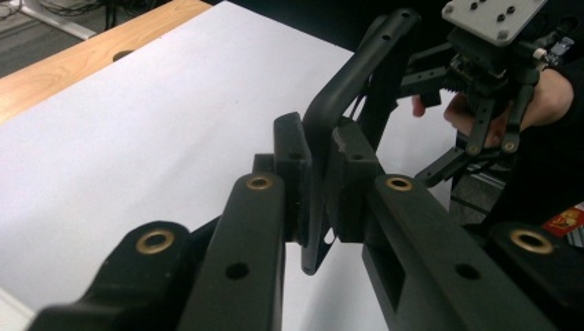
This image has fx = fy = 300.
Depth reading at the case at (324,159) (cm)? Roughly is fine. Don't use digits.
Eleven centimetres.

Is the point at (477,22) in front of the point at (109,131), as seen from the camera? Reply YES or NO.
YES.

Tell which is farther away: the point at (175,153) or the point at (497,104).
The point at (175,153).

